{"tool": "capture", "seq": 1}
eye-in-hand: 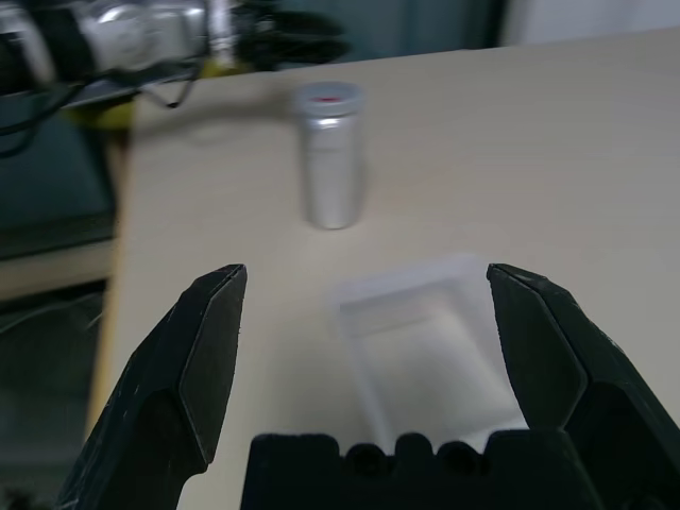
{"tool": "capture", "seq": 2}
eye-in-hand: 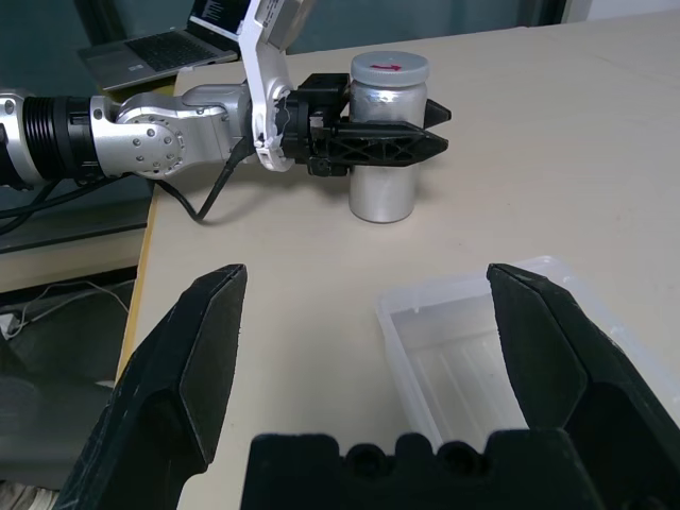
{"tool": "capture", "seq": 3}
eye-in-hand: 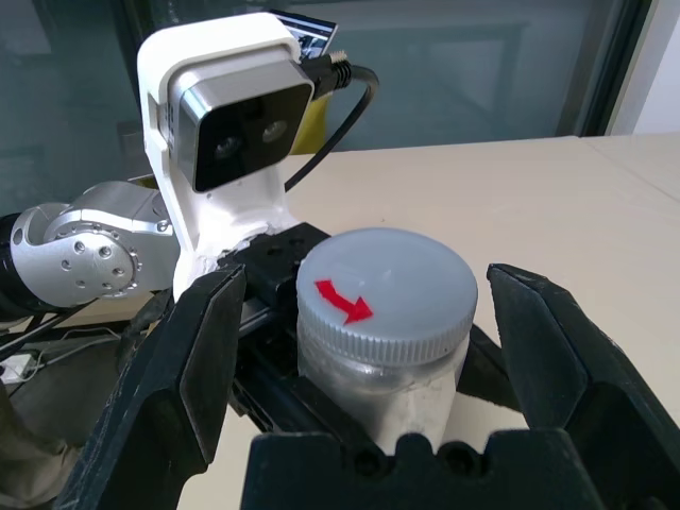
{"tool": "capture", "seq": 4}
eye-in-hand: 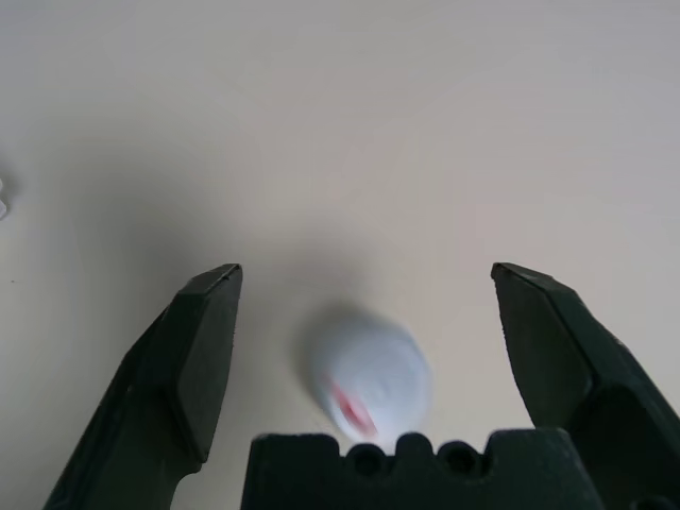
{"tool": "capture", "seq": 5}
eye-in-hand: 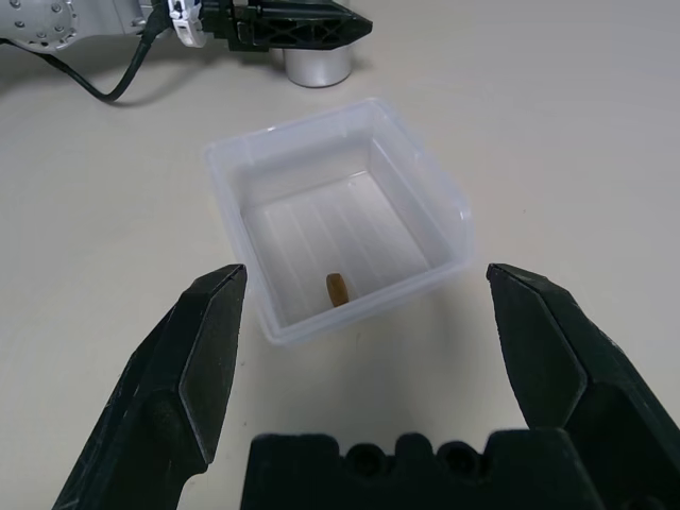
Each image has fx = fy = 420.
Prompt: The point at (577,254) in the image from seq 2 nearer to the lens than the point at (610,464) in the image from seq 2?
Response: no

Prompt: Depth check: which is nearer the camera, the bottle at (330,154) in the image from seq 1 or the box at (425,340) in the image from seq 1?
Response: The nearer one is the box.

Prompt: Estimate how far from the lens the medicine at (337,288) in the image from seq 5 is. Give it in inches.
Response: I'd say 8 inches.

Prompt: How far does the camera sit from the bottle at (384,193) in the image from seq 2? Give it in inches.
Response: Its depth is about 12 inches.

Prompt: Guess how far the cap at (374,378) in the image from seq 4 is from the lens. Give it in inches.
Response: Somewhere near 8 inches.

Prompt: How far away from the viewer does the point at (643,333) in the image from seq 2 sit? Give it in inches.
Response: Somewhere near 9 inches.

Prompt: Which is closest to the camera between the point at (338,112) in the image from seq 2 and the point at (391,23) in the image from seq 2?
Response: The closer one is the point at (338,112) in the image from seq 2.

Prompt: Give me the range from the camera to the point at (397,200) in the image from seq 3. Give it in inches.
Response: Its depth is about 22 inches.

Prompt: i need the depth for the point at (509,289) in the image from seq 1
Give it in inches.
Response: Depth: 4 inches.

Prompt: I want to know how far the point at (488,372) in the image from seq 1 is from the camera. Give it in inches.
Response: The camera is 10 inches from the point at (488,372) in the image from seq 1.

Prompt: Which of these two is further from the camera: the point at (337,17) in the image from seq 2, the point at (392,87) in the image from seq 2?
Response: The point at (337,17) in the image from seq 2 sits farther back.

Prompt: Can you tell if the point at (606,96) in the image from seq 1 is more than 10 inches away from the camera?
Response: yes

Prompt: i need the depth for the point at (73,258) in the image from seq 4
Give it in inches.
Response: Roughly 8 inches from the viewpoint.

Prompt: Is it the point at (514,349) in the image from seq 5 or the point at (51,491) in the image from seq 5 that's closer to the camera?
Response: I'd say the point at (514,349) in the image from seq 5.

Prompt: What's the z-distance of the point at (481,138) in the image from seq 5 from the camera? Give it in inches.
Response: The camera is 11 inches from the point at (481,138) in the image from seq 5.

